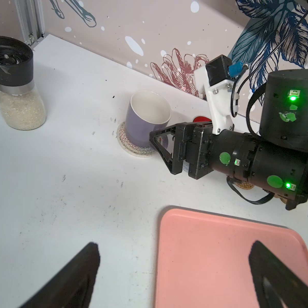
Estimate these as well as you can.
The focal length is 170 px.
Quick one: lateral offset from the jaws to the pink tray at (215, 266)? No need to be exact. Use a full sentence.
=> Seen from the wrist camera, the pink tray at (215, 266) is offset from the fingertips by 80 mm right.
If the end effector travels 300 mm straight along where it's pointed, does it stop short of the pink tray at (215, 266)? Reply YES or NO.
=> NO.
